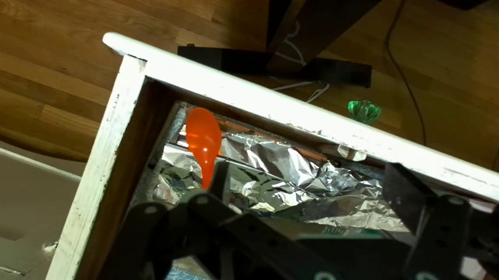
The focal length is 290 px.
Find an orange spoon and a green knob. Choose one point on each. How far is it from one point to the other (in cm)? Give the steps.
Orange spoon: pixel (202, 133), depth ~ 26.4 cm
Green knob: pixel (363, 111), depth ~ 27.4 cm
Difference across the image ~ 15.4 cm
Depth difference = 27.4 - 26.4 = 1.0 cm
Distance = sqrt(difference across the image**2 + depth difference**2) = sqrt(15.4**2 + 1.0**2) = 15.4 cm
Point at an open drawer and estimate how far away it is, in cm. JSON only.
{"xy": [249, 93], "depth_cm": 22.6}
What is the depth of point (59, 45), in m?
0.928
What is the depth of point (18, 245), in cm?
30.8
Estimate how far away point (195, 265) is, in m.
0.308
